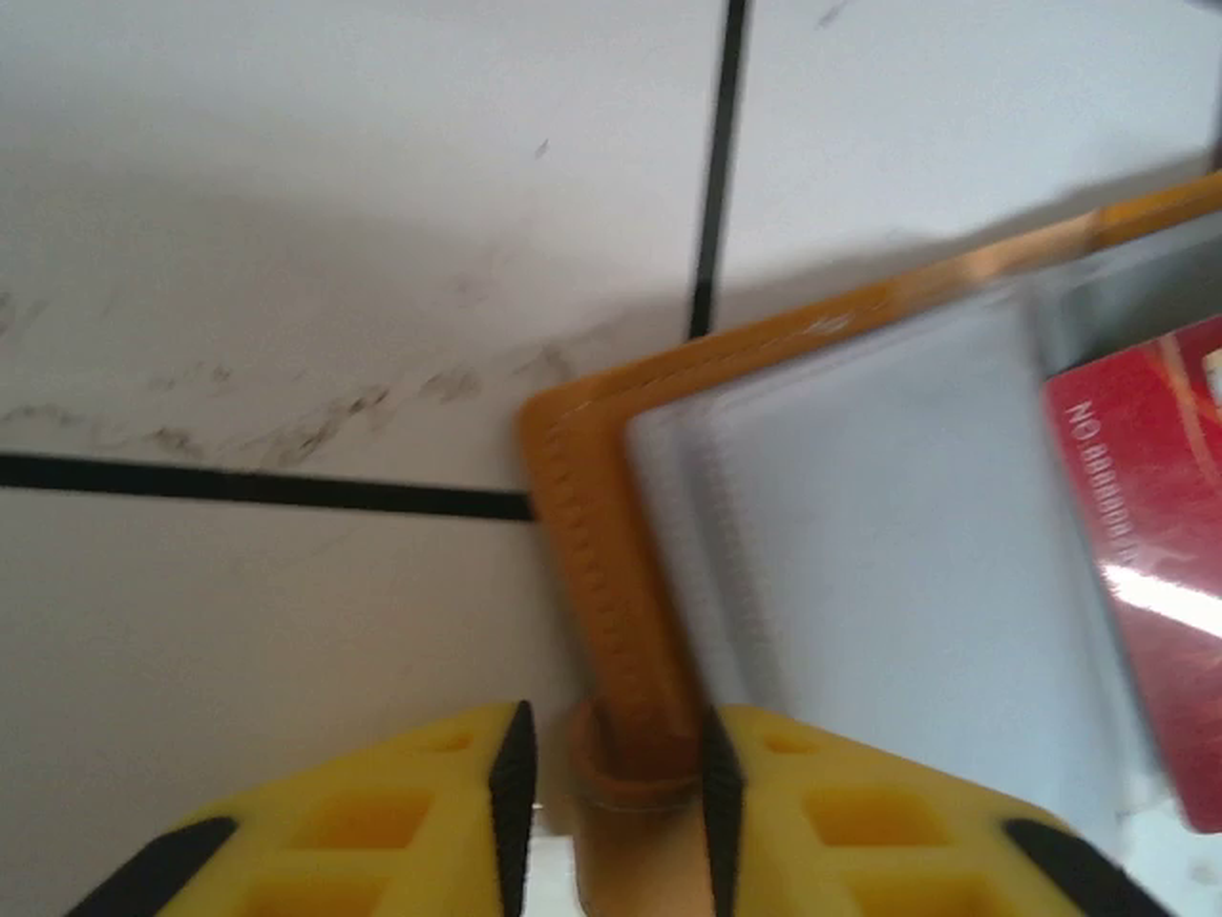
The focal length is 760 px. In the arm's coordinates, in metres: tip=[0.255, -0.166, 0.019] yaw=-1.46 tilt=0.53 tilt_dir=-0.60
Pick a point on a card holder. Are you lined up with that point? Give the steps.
Card holder: pixel (592, 554)
Spot straight below the gripper: (604, 722)
Offset right in the image ≈ -0.002 m
Offset up in the image ≈ 0.022 m
Image right, in the arm's axes = (cos(yaw), sin(yaw)) = (cos(-1.46), sin(-1.46)) = (0.111, -0.994)
Image up, in the arm's axes = (-sin(yaw), cos(yaw)) = (0.994, 0.111)
Move = offset right × image right + offset up × image up = -0.002 × (0.111, -0.994) + 0.022 × (0.994, 0.111) = (0.022, 0.004) m
Goal = tip + move = (0.255, -0.166) + (0.022, 0.004) = (0.277, -0.162) m
Distance to move = √(0.022² + 0.004²) = 0.022 m
Lined up (within 0.02 m)? 0.022 ≥ 0.02, so no
